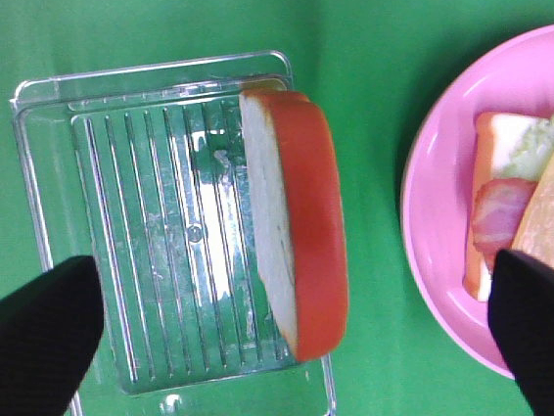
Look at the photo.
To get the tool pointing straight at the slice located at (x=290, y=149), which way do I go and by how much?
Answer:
left by 0.001 m; up by 0.020 m
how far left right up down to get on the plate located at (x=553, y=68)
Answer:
right by 0.155 m; up by 0.021 m
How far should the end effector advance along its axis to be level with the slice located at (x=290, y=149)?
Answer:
0.047 m
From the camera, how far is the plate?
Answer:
0.288 m
